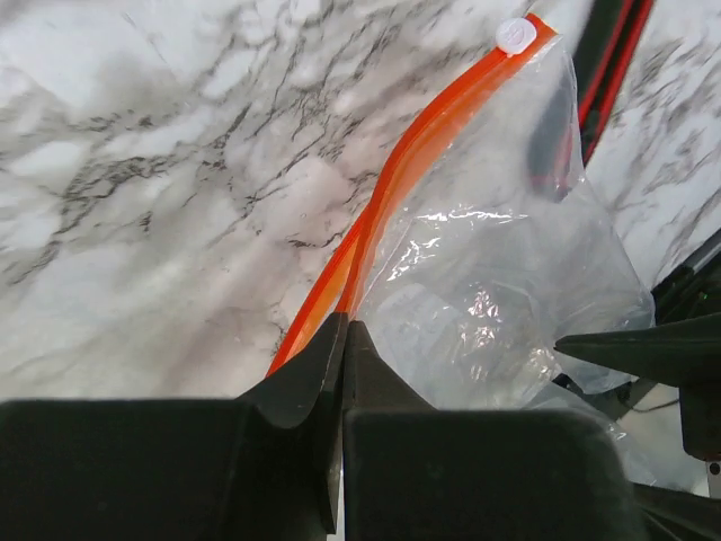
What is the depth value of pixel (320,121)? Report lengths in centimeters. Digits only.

18.4

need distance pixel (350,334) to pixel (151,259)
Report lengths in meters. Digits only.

0.096

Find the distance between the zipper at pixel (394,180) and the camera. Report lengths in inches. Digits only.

6.5

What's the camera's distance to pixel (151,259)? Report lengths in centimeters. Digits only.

17.2

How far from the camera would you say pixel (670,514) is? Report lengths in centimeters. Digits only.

17.6

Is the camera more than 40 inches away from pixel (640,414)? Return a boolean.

false

